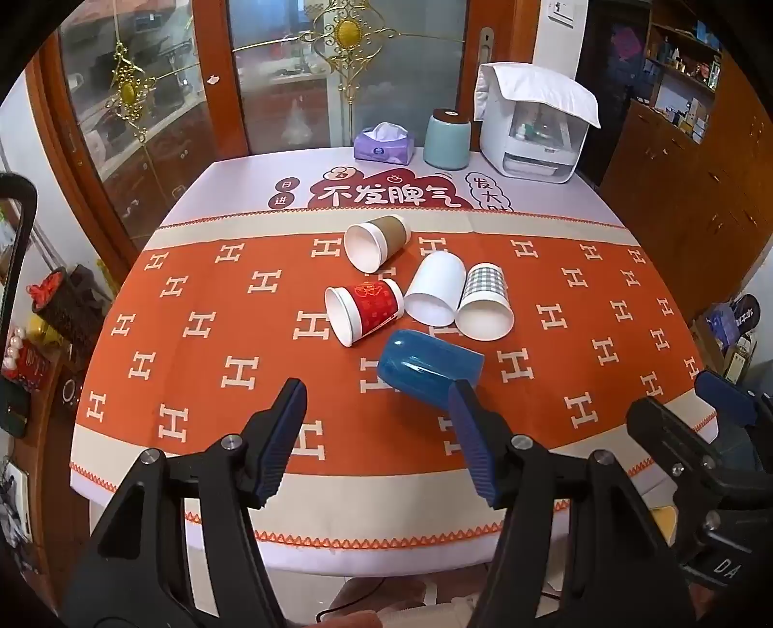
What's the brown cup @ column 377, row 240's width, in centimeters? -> 6.7 cm, roughly.
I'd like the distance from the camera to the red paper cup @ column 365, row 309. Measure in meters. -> Estimated at 0.333 m.
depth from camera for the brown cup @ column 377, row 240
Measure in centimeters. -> It's about 39.4 cm away.
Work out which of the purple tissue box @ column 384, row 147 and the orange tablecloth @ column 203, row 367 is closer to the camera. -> The orange tablecloth, it seems.
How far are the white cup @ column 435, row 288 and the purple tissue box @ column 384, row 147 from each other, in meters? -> That's roughly 0.459 m.
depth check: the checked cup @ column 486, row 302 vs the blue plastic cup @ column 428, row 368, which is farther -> The checked cup is the more distant one.
